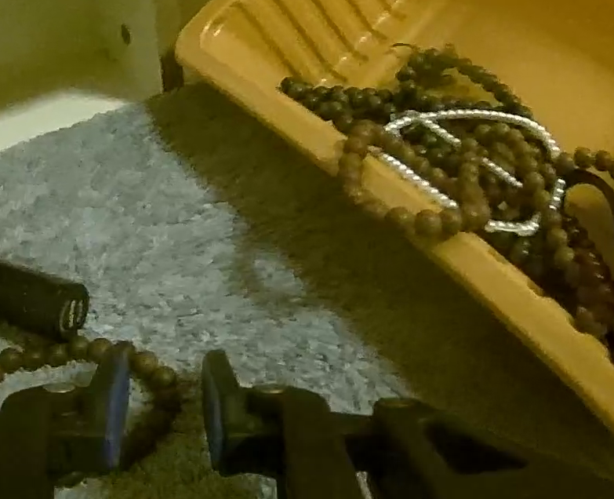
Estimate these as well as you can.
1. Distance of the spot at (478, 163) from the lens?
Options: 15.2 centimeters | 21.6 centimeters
21.6 centimeters
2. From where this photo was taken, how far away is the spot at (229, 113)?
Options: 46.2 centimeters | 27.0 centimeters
27.0 centimeters
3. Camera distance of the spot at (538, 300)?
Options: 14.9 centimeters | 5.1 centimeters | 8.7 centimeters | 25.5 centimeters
14.9 centimeters
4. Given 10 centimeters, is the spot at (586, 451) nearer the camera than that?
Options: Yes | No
No
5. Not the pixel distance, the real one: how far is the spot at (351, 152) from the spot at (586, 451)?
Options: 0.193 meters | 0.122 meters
0.122 meters
